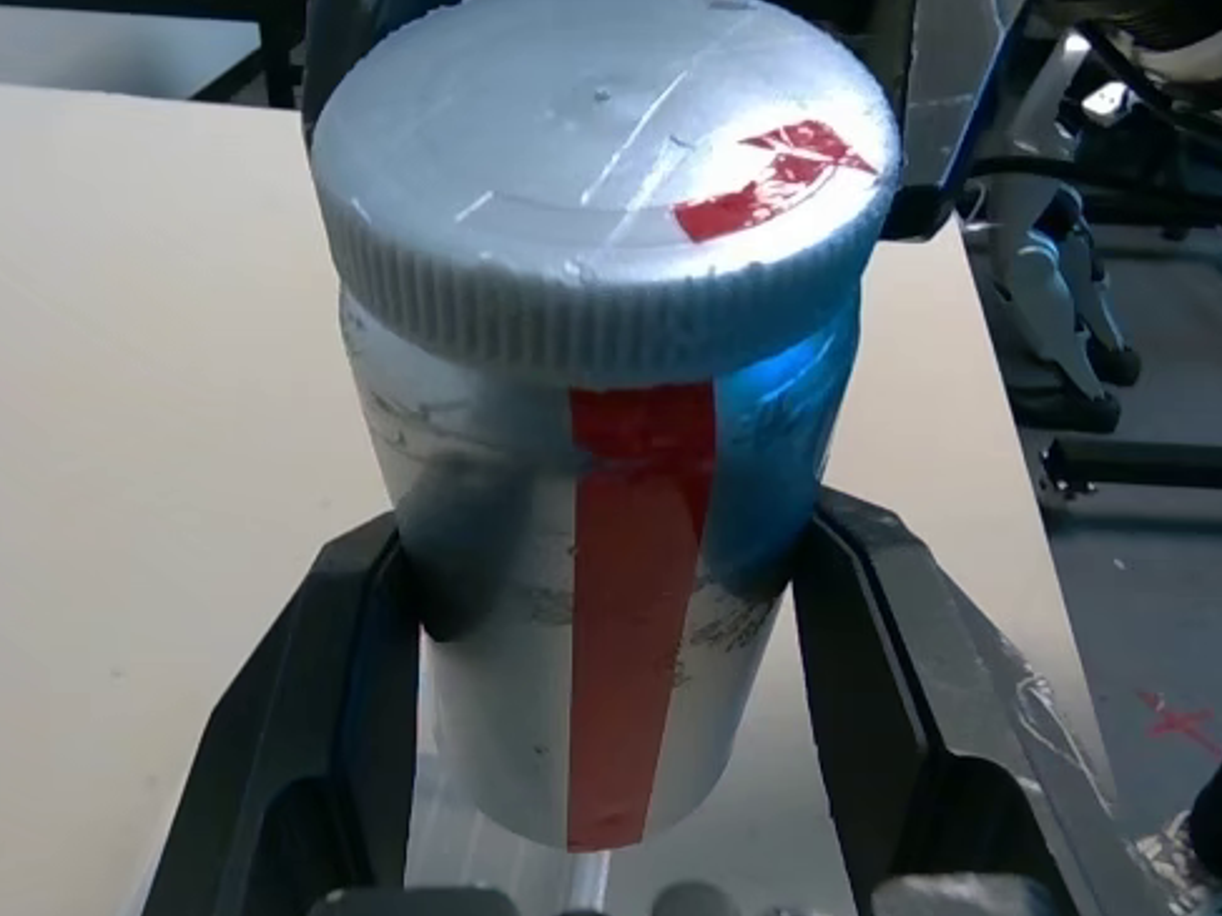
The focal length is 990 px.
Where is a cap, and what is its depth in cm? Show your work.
Position in the image: (608, 179)
Edge pixels: (317, 181), (894, 181)
Apparent span = 894 - 317 = 577 px
Real span ≈ 4.7 cm
Distance = focal length * real span / apparent span = 990 * 4.7 / 577 = 8.1 cm
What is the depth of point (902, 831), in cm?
8.3
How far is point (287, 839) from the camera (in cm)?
7.9
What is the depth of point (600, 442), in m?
0.087
